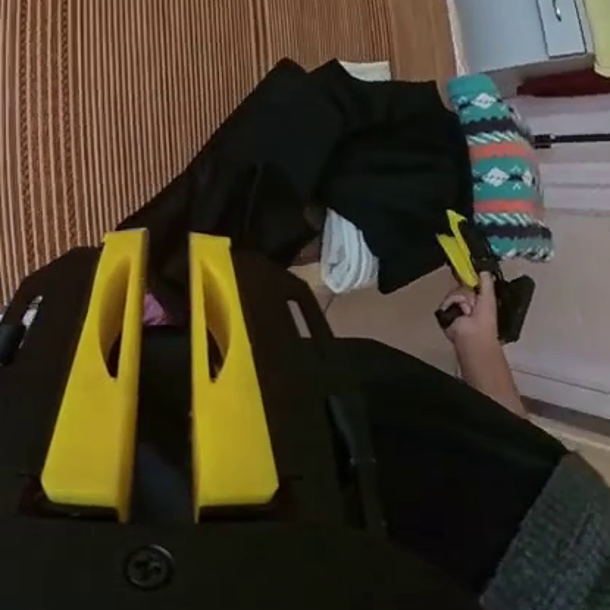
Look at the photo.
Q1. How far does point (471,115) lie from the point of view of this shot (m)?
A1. About 0.625 m

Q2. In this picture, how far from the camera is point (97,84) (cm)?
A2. About 34.0 cm

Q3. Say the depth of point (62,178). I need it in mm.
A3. About 335 mm

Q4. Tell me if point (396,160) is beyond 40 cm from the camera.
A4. Yes

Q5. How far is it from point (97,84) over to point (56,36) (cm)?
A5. About 6.9 cm

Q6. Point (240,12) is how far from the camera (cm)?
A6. About 44.4 cm

